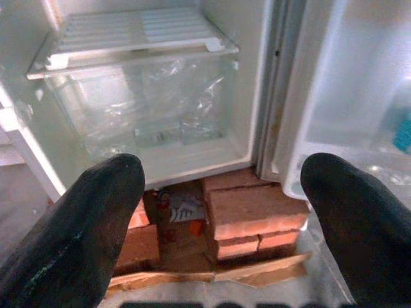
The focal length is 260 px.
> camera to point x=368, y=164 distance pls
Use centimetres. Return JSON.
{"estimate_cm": 39.0}
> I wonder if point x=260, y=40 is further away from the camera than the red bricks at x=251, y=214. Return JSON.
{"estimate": false}
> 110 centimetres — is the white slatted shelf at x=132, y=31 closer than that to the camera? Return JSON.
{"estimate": true}
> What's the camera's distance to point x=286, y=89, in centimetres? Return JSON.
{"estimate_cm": 42.3}
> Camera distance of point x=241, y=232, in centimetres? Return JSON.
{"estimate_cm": 55.7}
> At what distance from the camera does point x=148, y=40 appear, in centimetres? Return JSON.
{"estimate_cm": 46.0}
